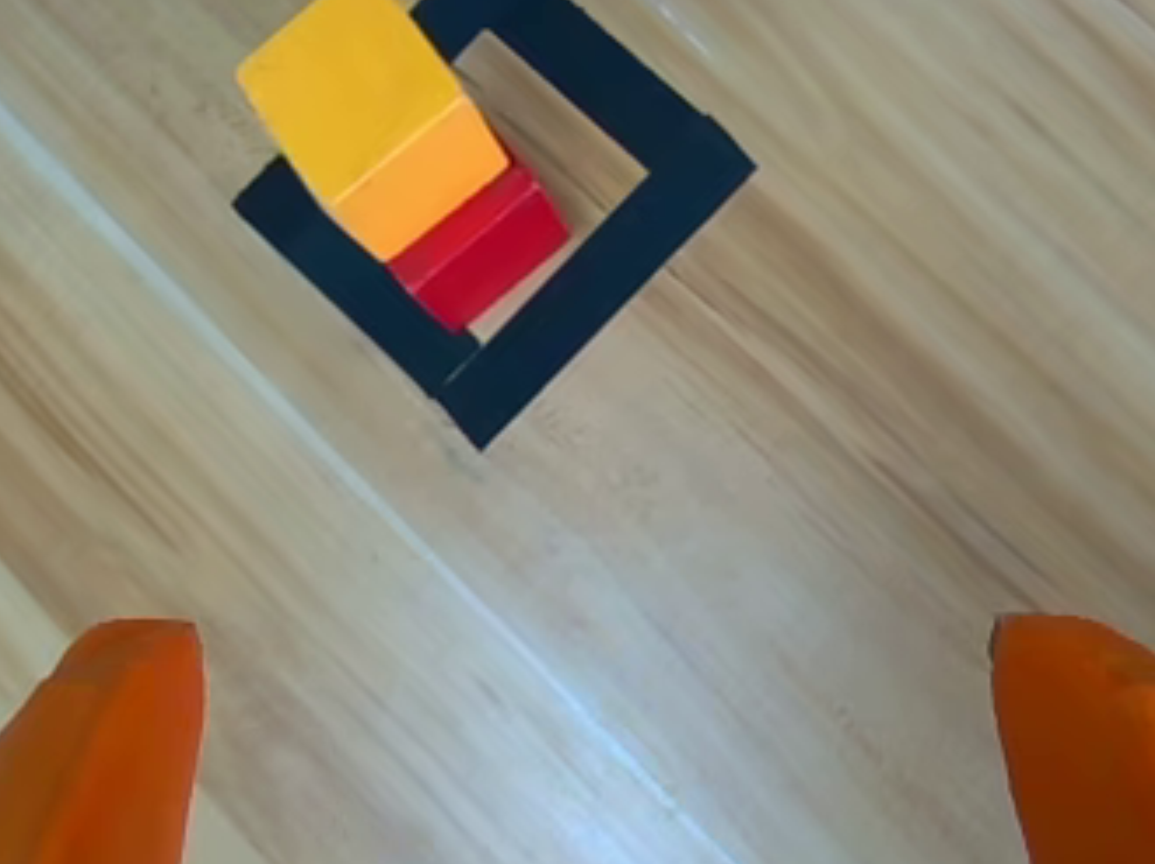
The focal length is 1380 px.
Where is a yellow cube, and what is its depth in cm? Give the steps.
Pixel: (379, 131)
Edge pixels: (299, 19), (443, 216)
Size in pixels = sqrt((443 - 299)**2 + (216 - 19)**2) = 244 px
Physical size ~ 5.2 cm
Depth = focal length * physical size / size in pixels = 1380 * 5.2 / 244 = 29.4 cm
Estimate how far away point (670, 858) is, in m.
0.35
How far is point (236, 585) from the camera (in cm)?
37.5
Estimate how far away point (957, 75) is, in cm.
34.1
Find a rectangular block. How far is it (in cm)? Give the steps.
Pixel: (502, 236)
Edge pixels: (422, 299), (549, 200)
Size in pixels = sqrt((549 - 422)**2 + (299 - 200)**2) = 161 px
Physical size ~ 3.9 cm
Depth = focal length * physical size / size in pixels = 1380 * 3.9 / 161 = 33.4 cm
